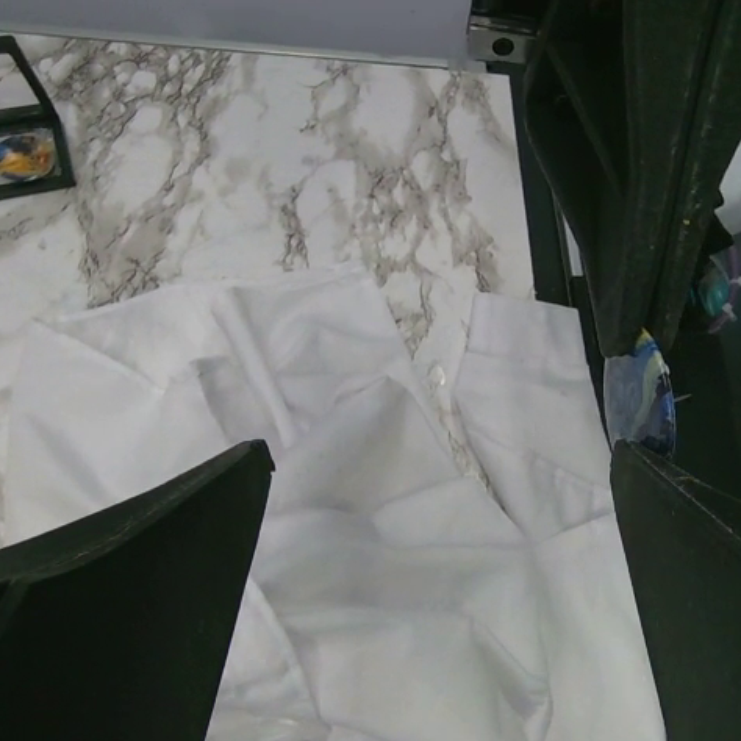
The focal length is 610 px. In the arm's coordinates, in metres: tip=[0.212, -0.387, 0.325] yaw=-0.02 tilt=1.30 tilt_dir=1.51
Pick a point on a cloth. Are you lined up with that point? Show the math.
Cloth: at (422, 607)
Spot straight below the gripper: (396, 562)
Offset right in the picture ≈ 0.014 m
Offset up in the picture ≈ -0.022 m
Picture right, in the arm's axes = (cos(yaw), sin(yaw)) = (cos(-0.02), sin(-0.02)) = (1.000, -0.020)
Picture up, in the arm's axes = (-sin(yaw), cos(yaw)) = (0.020, 1.000)
Move = offset right × picture right + offset up × picture up = 0.014 × (1.000, -0.020) + (-0.022) × (0.020, 1.000) = (0.014, -0.022) m
Goal = tip + move = (0.212, -0.387) + (0.014, -0.022) = (0.226, -0.409) m
Distance to move = √(0.014² + (-0.022)²) = 0.026 m
Lined up (within 0.02 m)? 0.026 ≥ 0.02, so no
